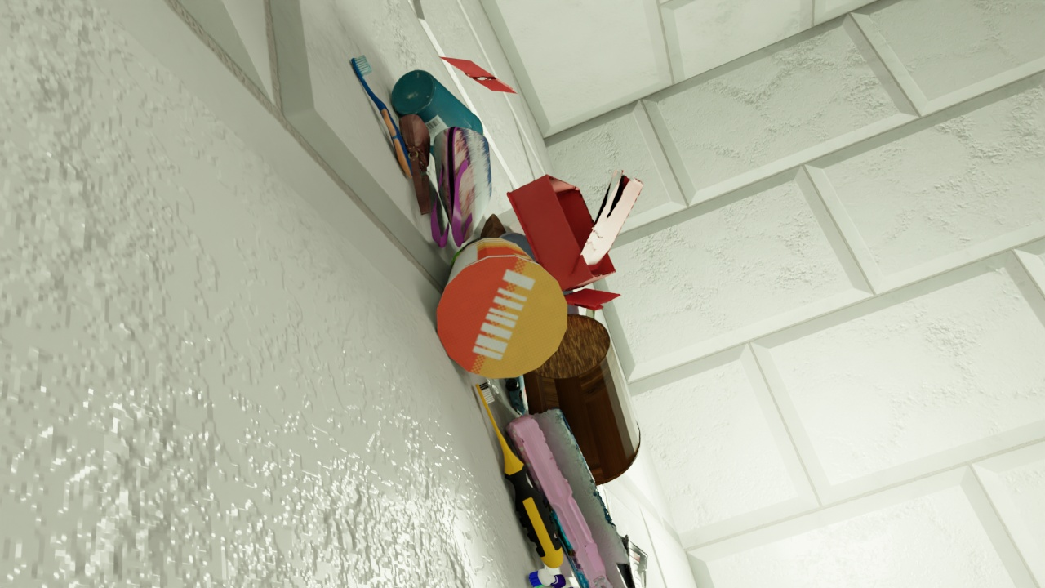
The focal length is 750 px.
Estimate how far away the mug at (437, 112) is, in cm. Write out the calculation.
Edges: (414, 69), (482, 133)
True size ≈ 11.4 cm
Apparent size = √((482 - 414)² + (133 - 69)²) = 93 px
Distance = focal length × true size / apparent size = 750 × 11.4 / 93 = 91.9 cm
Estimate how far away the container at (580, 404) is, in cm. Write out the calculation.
Edges: (571, 378), (606, 483)
True size ≈ 12.8 cm
Apparent size = √((606 - 571)² + (483 - 378)²) = 111 px
Distance = focal length × true size / apparent size = 750 × 12.8 / 111 = 86.5 cm
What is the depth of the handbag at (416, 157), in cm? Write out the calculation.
Edges: (406, 114), (430, 213)
True size ≈ 11.4 cm
Apparent size = √((430 - 406)² + (213 - 114)²) = 102 px
Distance = focal length × true size / apparent size = 750 × 11.4 / 102 = 83.8 cm
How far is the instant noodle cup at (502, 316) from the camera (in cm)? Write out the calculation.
Edges: (501, 238), (501, 378)
True size ≈ 14.3 cm
Apparent size = 378 - 238 = 140 px
Distance = focal length × true size / apparent size = 750 × 14.3 / 140 = 76.6 cm
